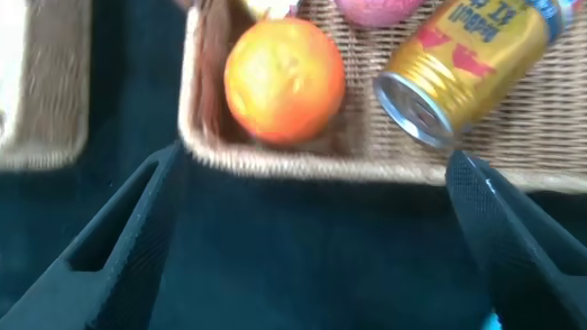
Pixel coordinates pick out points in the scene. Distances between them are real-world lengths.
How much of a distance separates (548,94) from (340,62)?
0.523 ft

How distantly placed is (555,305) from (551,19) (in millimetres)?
177

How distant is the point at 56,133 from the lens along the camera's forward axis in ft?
0.793

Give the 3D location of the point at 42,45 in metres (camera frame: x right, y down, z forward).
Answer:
(-0.154, -0.073, 0.222)

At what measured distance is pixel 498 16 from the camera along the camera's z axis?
0.194m

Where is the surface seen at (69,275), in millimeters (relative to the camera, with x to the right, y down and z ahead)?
(-47, 23, 75)

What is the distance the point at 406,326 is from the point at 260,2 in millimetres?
239

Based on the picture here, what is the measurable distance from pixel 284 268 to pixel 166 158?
16.5cm

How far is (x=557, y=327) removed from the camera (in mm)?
75

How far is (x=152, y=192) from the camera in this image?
0.324 ft

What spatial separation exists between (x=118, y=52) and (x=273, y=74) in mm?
152

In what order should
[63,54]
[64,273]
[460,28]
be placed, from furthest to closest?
[63,54]
[460,28]
[64,273]

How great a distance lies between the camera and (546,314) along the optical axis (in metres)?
0.078

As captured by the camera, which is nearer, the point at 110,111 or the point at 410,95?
the point at 410,95

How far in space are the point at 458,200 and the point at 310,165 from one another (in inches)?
3.38

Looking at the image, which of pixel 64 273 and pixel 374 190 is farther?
pixel 374 190

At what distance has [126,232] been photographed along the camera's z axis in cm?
8.7

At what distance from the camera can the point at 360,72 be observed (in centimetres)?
25.9

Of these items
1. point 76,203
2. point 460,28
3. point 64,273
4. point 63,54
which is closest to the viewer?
point 64,273

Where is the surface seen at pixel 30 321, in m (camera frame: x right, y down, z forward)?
(-0.050, 0.030, 0.067)

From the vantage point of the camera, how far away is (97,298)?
0.233ft

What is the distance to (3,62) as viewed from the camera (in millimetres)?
251
